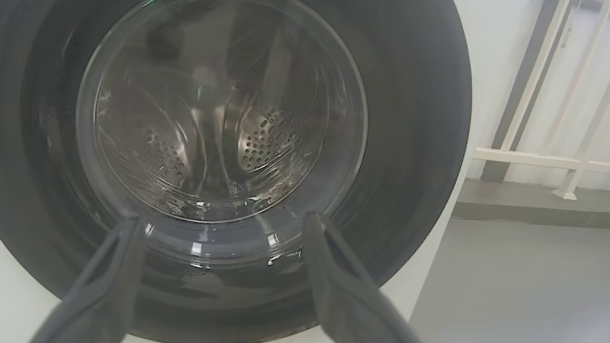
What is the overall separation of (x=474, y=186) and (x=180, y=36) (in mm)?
1572

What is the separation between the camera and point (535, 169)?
5.764ft

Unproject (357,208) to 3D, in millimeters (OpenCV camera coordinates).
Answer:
(54, 40, 446)

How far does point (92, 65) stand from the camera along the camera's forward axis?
1.092 feet

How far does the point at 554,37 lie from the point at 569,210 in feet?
2.02

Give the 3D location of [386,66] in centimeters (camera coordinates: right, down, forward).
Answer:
(7.3, -9.6, 38.3)

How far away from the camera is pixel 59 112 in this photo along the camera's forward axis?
13.06 inches

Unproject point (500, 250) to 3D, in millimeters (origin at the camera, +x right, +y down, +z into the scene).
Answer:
(595, 244, 1361)

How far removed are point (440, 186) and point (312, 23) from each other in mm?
207

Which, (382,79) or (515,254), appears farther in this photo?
(515,254)

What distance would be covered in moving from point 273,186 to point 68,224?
229 mm

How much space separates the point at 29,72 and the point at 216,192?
0.23 meters

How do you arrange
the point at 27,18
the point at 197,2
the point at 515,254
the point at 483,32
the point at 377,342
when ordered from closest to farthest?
the point at 377,342 < the point at 27,18 < the point at 197,2 < the point at 483,32 < the point at 515,254

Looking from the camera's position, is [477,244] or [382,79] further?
[477,244]

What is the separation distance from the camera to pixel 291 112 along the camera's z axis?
438 millimetres

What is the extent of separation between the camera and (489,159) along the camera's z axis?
1.76 meters

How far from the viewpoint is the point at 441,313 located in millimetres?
989

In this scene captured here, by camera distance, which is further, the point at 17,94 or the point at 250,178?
the point at 250,178

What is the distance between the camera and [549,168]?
5.717 feet

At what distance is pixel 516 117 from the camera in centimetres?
159.7

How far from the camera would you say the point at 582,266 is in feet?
4.36

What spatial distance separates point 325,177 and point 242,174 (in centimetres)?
9.5

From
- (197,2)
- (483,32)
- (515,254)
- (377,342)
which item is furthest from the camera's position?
(515,254)
